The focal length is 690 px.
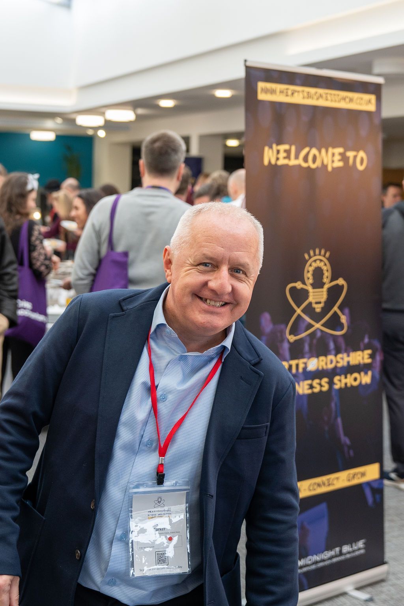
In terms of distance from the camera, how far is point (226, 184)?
607 cm

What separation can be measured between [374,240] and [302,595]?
1.40 meters

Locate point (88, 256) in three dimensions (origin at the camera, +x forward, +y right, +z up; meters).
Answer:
(3.16, -0.52, 0.21)

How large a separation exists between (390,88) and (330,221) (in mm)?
6792

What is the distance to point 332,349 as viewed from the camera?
104 inches

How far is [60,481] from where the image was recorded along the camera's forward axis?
1.41m

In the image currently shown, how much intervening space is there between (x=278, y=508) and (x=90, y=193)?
3.76 meters

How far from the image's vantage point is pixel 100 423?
1.37m

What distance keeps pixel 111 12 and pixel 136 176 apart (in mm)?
6607

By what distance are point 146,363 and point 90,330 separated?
0.13m

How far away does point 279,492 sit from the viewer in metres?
1.47

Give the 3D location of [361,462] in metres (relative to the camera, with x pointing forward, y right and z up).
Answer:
(2.77, 0.64, -0.64)

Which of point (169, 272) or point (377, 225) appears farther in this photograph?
point (377, 225)

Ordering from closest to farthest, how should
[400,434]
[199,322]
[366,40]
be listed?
[199,322]
[400,434]
[366,40]

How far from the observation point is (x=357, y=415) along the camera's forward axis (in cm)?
275

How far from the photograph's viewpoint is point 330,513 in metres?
2.68

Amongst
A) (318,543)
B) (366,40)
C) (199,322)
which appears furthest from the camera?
(366,40)

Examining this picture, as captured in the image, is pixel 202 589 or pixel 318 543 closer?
pixel 202 589

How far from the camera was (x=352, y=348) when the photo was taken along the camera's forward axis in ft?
8.92

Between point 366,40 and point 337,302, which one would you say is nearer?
point 337,302

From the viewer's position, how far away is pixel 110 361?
1.41 metres

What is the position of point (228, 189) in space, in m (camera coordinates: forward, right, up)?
(5.65, 0.22, 0.93)

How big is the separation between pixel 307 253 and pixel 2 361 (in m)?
2.83
